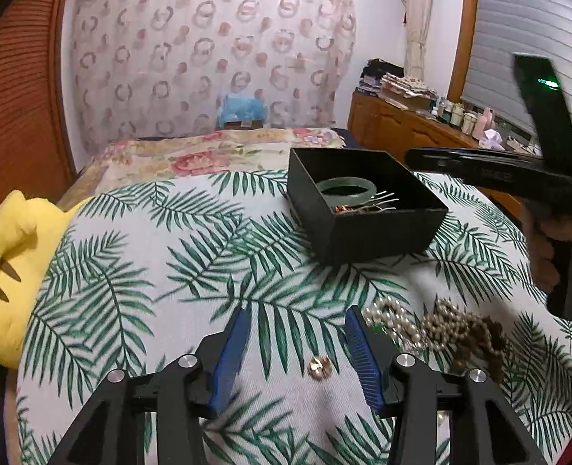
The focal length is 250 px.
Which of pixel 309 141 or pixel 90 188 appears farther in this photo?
pixel 309 141

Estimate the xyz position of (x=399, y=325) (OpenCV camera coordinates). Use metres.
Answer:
(0.084, 0.068, 0.165)

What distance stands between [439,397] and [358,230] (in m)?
0.147

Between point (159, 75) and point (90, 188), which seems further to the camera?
point (159, 75)

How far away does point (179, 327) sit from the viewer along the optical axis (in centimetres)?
15.9

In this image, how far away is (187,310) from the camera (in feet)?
0.561

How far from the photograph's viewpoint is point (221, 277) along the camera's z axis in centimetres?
19.8

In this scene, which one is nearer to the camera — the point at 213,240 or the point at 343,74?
the point at 213,240

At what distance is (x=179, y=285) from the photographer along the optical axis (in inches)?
7.36

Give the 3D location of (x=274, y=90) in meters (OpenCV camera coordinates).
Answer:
(-0.103, -1.164, 1.828)

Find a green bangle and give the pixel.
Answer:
[347, 187]

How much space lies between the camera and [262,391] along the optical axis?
0.131 meters

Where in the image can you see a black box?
(366, 212)

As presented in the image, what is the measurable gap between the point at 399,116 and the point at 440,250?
167.6 cm

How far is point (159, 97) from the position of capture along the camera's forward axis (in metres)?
1.573

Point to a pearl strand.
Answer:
[392, 319]

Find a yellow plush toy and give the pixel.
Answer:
(7, 266)

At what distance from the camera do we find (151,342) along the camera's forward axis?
146mm

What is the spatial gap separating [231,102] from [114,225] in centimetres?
187.9

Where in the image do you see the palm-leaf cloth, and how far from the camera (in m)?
(142,257), 0.205 m

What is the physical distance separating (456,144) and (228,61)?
168.6cm

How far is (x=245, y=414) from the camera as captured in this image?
0.119 meters
